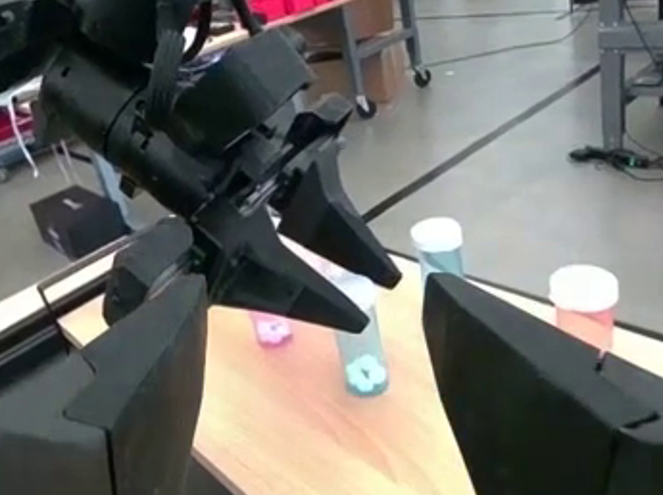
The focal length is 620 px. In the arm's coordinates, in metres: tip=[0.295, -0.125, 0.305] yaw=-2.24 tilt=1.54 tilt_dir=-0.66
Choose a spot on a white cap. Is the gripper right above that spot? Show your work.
White cap: at (583, 284)
Where the gripper would land: below the picture
Gap right in the picture ≈ 0.105 m
Gap up in the picture ≈ 0.138 m
Picture right, in the arm's axes = (cos(yaw), sin(yaw)) = (cos(-2.24), sin(-2.24)) = (-0.620, -0.784)
Picture up, in the arm's axes = (-sin(yaw), cos(yaw)) = (0.784, -0.620)
Move = gap right * picture right + gap up * picture up = 0.105 * (-0.620, -0.784) + 0.138 * (0.784, -0.620) = (0.043, -0.168) m
Goal = tip + move = (0.295, -0.125) + (0.043, -0.168) = (0.338, -0.293) m
Length of the move = sqrt(0.043^2 + (-0.168)^2) = 0.173 m
Lined up (within 0.02 m)? 0.173 >= 0.02, so no
